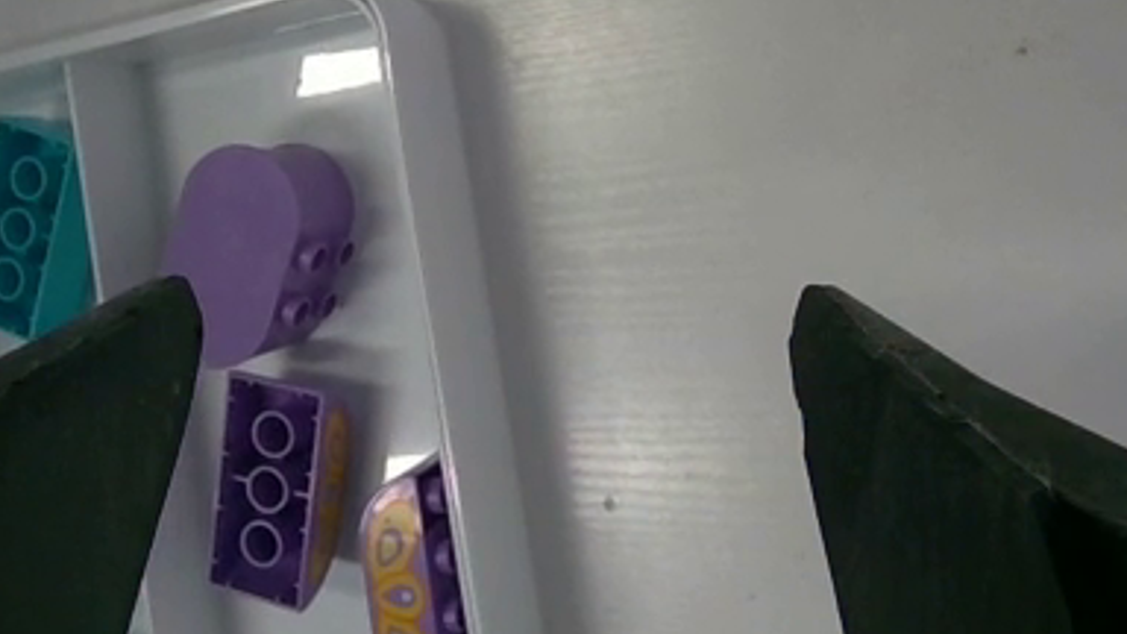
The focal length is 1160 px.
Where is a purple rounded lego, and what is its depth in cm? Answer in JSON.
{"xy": [262, 248], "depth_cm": 31.4}
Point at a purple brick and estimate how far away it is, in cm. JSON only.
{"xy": [289, 435], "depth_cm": 33.4}
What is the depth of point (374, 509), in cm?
30.8
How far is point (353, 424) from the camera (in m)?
0.342
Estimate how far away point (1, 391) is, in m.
0.101
